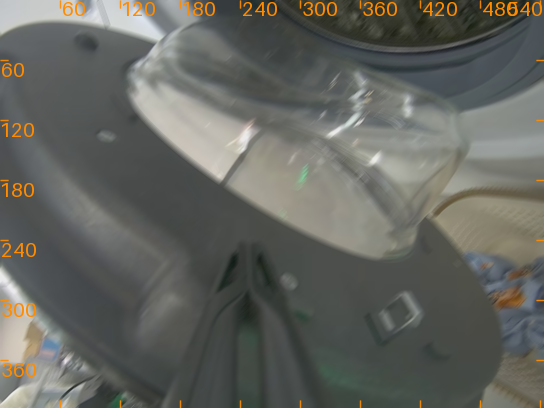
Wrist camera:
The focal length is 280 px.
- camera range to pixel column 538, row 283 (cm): 35.9
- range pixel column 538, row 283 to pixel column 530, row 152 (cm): 16.7
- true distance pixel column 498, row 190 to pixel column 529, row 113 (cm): 18.1
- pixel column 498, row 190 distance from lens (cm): 40.6
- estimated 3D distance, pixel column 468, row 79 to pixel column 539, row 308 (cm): 28.9
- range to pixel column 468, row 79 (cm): 27.2
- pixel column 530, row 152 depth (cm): 30.2
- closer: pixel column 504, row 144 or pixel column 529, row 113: pixel column 529, row 113
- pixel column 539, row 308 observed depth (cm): 35.9
